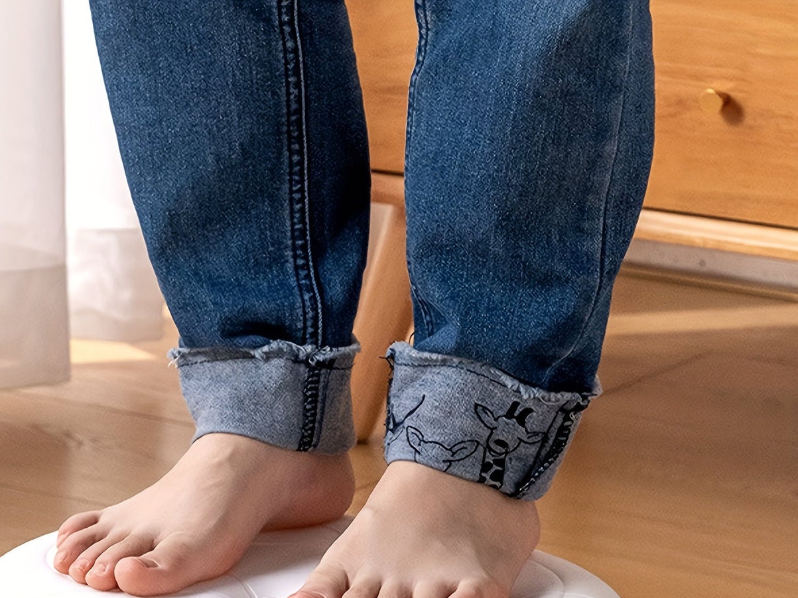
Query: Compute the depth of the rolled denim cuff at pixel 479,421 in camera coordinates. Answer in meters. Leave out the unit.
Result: 1.067
